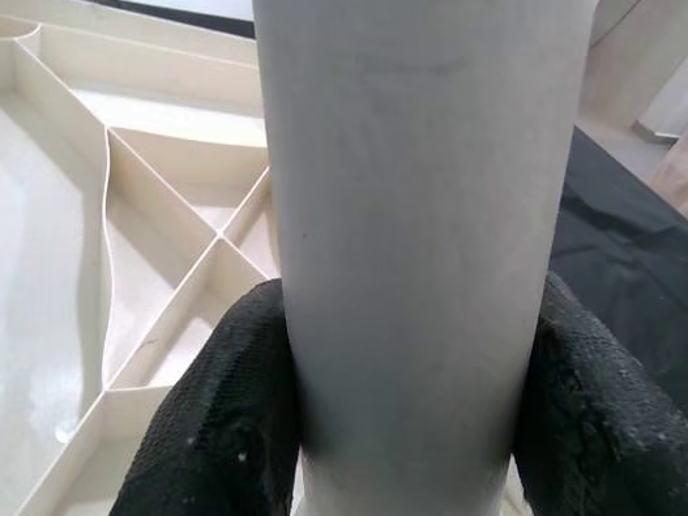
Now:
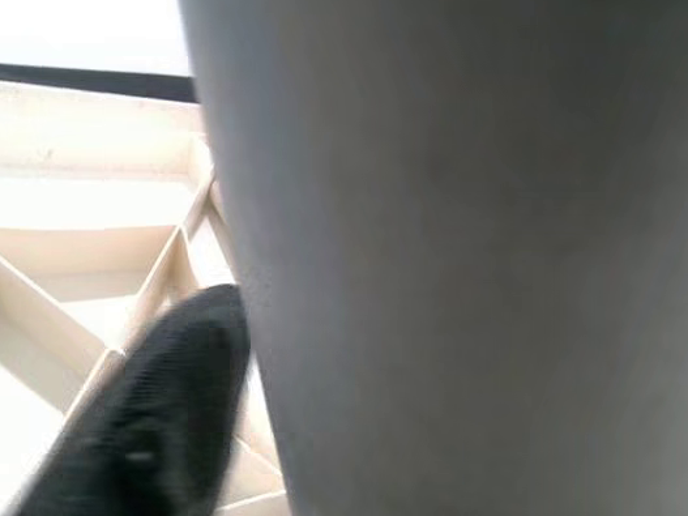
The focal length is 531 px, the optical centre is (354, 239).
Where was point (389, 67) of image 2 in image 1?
out of view
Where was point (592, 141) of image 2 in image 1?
out of view
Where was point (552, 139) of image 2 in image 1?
out of view
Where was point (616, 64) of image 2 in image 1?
out of view
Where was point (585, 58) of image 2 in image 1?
out of view
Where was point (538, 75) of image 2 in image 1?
out of view
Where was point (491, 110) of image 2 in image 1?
out of view
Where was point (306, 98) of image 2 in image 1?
out of view
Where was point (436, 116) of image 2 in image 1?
out of view
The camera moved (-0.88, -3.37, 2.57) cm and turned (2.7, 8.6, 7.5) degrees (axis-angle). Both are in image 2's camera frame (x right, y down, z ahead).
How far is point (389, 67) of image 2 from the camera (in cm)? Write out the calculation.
Match in image 1: out of view, so can't triangulate
Depth by eye ≈ 4.2 cm
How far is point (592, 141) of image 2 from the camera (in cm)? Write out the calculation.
Match in image 1: out of view, so can't triangulate
Depth by eye ≈ 4.2 cm
